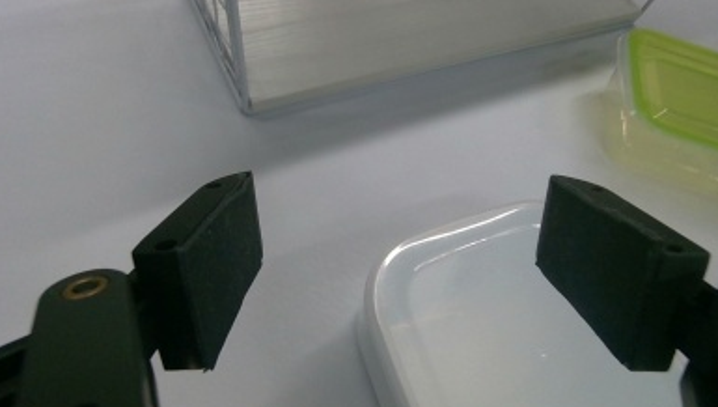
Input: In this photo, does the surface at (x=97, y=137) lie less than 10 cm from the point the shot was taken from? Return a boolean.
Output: false
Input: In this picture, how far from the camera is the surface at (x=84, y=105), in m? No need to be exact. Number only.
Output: 0.25
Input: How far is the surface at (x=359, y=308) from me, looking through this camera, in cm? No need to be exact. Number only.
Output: 21
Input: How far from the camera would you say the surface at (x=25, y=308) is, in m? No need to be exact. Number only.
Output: 0.19
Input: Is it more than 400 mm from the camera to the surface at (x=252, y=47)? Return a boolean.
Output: false
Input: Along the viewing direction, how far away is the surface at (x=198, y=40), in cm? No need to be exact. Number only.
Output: 30
